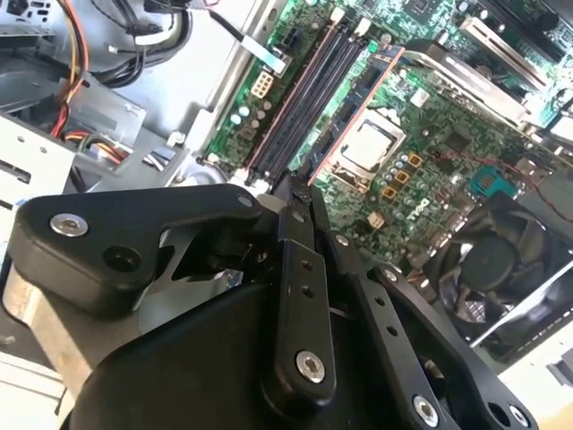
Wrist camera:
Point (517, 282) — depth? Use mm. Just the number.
232
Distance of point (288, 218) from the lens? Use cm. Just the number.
12.4
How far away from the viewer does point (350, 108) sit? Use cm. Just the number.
17.2
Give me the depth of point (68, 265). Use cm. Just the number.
6.3
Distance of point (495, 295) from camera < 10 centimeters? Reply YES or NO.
NO
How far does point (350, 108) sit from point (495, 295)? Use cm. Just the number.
17.1
